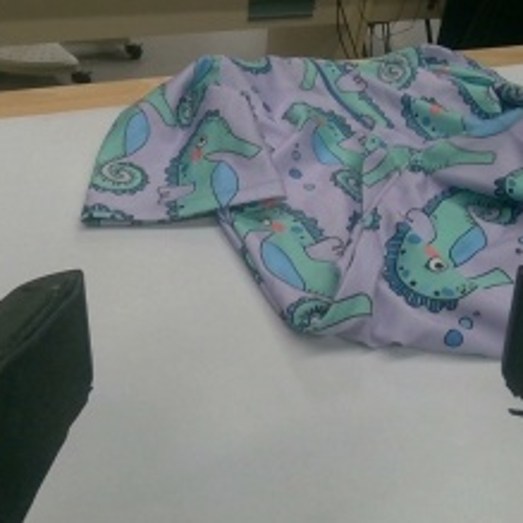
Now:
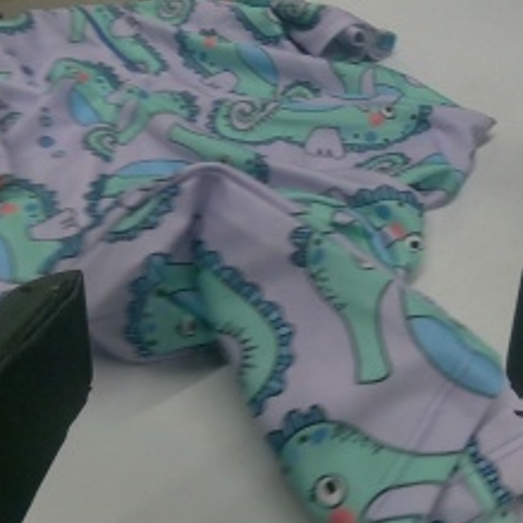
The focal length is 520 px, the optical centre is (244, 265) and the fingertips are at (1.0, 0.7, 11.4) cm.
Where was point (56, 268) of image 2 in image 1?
[340, 287]
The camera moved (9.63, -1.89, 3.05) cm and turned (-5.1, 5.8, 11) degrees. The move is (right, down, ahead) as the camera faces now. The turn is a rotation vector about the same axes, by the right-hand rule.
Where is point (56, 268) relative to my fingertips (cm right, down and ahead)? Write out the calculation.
In image 1: (340, 287)
Lens distortion: small
Without the rotation = (340, 287) rotated by (5.1, -5.8, -11) degrees = (285, 227)
Disparity in x = 285 - 56 = 229 px
Pixels from centre = 285 - 244 = 41 px
Depth = (focal length * move right - pixels from centre * move ahead) / disparity = (520 * 9.63 - 41 * 3.05) / 229 = (5007.6 - 125.05) / 229 = 4882.55 / 229 = 21.3 cm
Right of the camera = (x - centre x) * depth / focal length = (56 - 244) * 21.3 / 520 = -7.7 cm
Down from the camera = (y - centre y) * depth / focal length = (268 - 265) * 21.3 / 520 = 0.1 cm
Offset = (right, down, depth) - fingertips = (-7.7, 0.1, 21.3) - (1.0, 0.7, 11.4) = (-8.7, -0.6, 9.9) cm
Would closing now pinch that exact spot? no
